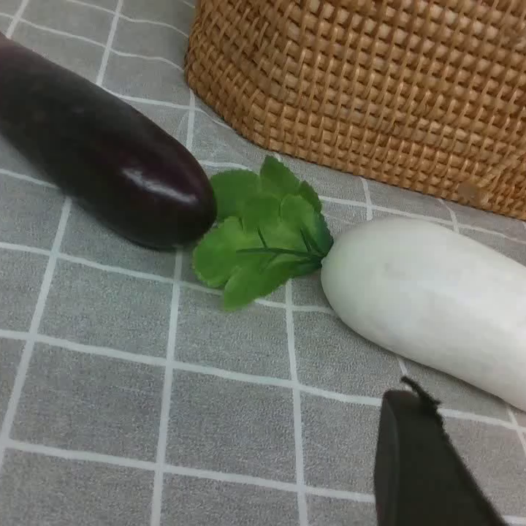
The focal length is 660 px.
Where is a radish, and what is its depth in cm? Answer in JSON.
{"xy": [465, 313], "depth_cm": 24.2}
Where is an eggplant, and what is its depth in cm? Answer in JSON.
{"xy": [77, 138], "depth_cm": 25.0}
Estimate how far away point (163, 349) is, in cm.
24.0
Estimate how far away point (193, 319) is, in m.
0.254
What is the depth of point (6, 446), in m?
0.196
